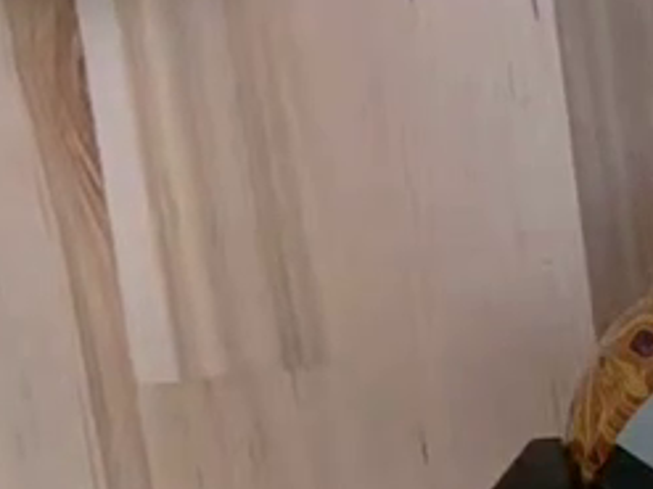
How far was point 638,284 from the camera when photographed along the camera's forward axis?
13.5cm

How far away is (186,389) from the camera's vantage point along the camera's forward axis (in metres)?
0.17

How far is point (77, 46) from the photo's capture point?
180 mm

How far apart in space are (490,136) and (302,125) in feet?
0.11

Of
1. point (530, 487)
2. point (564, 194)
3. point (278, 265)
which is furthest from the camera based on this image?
point (278, 265)

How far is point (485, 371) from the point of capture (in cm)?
14.6

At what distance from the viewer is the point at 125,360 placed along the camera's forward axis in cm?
17.6

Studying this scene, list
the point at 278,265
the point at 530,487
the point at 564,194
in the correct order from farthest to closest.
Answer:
the point at 278,265
the point at 564,194
the point at 530,487

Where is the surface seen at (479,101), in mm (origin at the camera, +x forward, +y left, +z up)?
(147, -27, 24)

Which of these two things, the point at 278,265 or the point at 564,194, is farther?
the point at 278,265

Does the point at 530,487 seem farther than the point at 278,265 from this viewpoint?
No

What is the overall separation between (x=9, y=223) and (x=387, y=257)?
0.08m

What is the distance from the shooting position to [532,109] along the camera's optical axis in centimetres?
14.3

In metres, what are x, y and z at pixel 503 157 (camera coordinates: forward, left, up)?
(0.145, -0.030, 0.015)

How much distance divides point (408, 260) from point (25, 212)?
8.0cm

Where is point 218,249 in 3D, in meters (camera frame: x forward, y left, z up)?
(0.167, 0.019, -0.001)

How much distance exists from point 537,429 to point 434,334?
25 mm

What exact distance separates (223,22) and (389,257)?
0.05m

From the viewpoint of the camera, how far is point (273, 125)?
16.3cm

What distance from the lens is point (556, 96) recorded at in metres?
0.14

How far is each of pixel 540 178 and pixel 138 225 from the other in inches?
3.06

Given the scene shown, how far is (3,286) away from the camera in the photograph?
0.19m

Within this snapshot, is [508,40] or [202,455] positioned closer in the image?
[508,40]
